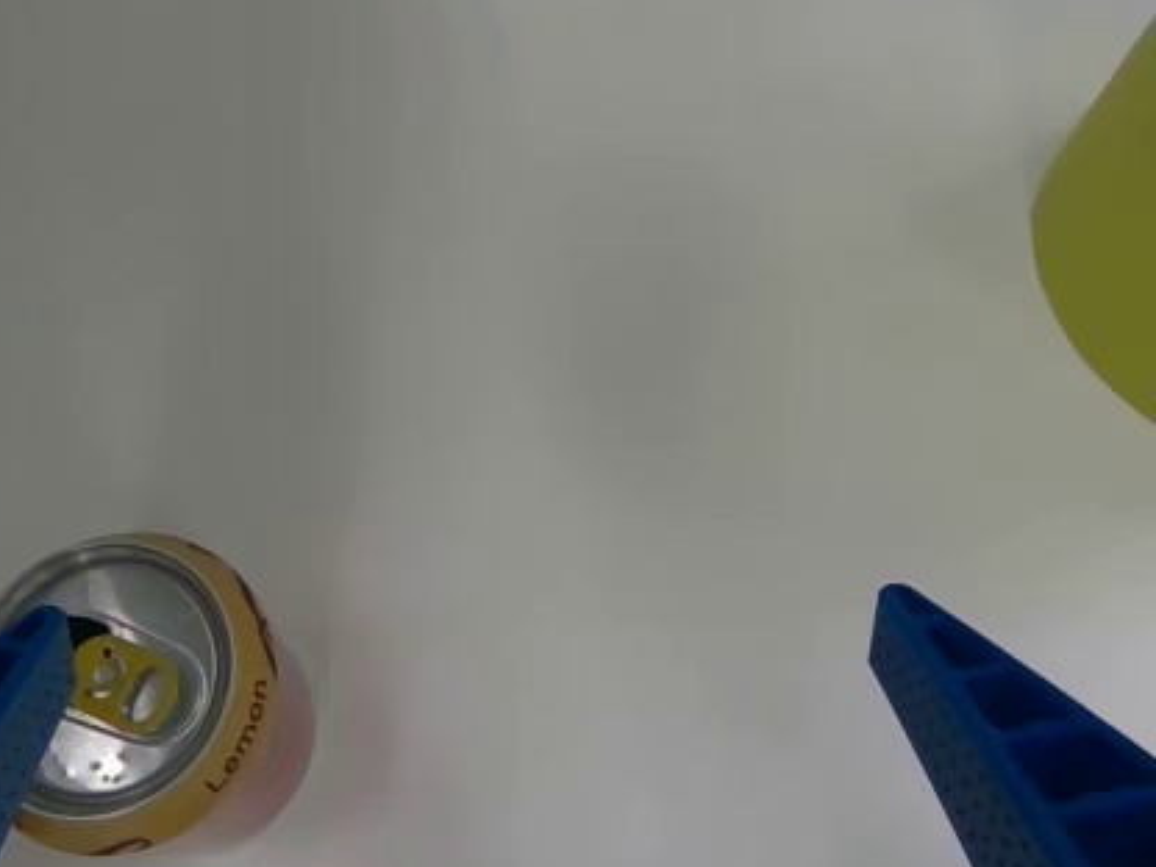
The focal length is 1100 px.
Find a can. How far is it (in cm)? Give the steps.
Position in the image: (182, 696)
Opposite edges: (113, 538), (180, 839)
Size in pixels = sqrt((180 - 113)^2 + (839 - 538)^2) = 308 px
True size ≈ 6.2 cm
Depth = focal length * true size / size in pixels = 1100 * 6.2 / 308 = 22.1 cm
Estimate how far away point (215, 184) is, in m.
0.41
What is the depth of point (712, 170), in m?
0.44
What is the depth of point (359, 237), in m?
0.41
